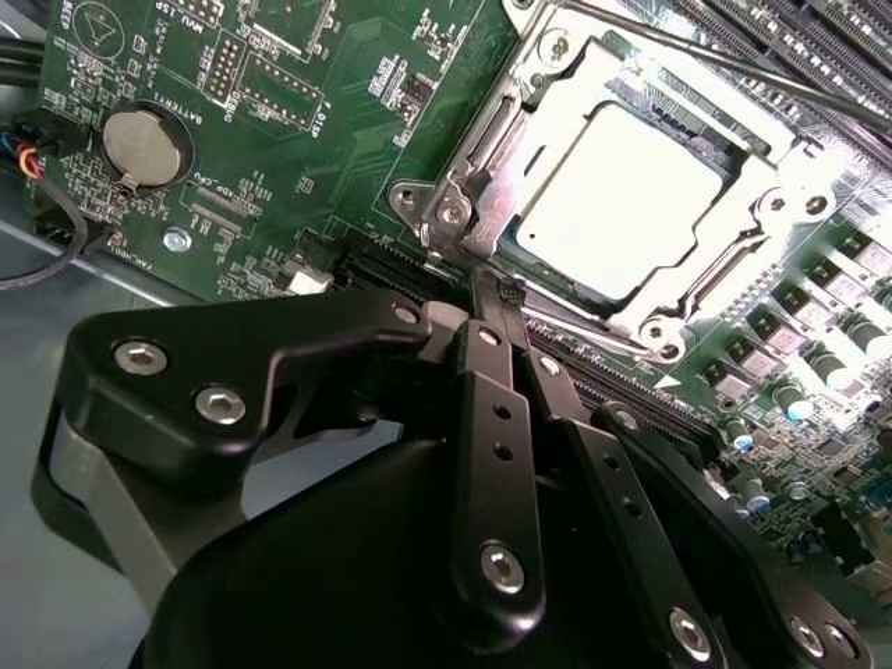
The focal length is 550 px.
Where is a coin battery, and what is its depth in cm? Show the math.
Position in the image: (144, 147)
Opposite edges: (105, 158), (188, 130)
Apparent span = √((188 − 105)² + (158 − 130)²) = 88 px
Real span ≈ 2.4 cm
Distance = focal length × real span / apparent span = 550 × 2.4 / 88 = 15.0 cm
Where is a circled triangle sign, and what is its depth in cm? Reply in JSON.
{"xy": [95, 24], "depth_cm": 13.3}
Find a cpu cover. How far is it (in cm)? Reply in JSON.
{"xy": [764, 197], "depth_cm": 13.9}
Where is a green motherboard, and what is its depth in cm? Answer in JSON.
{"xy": [279, 167], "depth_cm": 14.9}
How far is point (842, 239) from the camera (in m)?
0.151
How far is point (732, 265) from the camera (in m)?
0.151
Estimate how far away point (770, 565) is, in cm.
8.7
